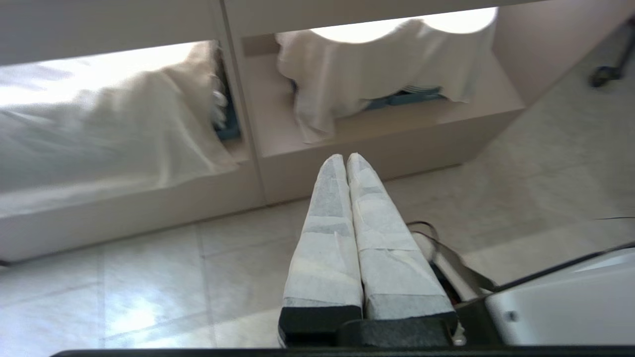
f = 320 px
Comparing the spot at pixel (x=86, y=96) with the spot at pixel (x=440, y=119), the nearer to the camera is the spot at pixel (x=86, y=96).
The segment joining the spot at pixel (x=454, y=202) and the spot at pixel (x=440, y=119) has a length of 19.1 inches.
Measured point to point, the spot at pixel (x=543, y=239) and the spot at pixel (x=195, y=147) are 52.6 inches apart.
From the spot at pixel (x=86, y=96) to the spot at pixel (x=126, y=208) it is 13.4 inches.
Ranking the spot at pixel (x=543, y=239) and the spot at pixel (x=126, y=208) by depth, the farther comes out as the spot at pixel (x=543, y=239).
Seen from the camera, of the spot at pixel (x=204, y=80) and the spot at pixel (x=454, y=202) the further one is the spot at pixel (x=454, y=202).
The spot at pixel (x=195, y=147) appears at a camera distance of 29.6 inches.
